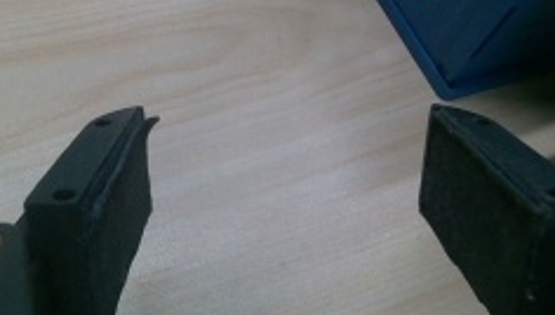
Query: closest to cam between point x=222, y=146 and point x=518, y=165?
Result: point x=518, y=165
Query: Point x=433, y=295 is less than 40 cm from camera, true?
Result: yes
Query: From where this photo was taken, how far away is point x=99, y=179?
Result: around 7.4 cm
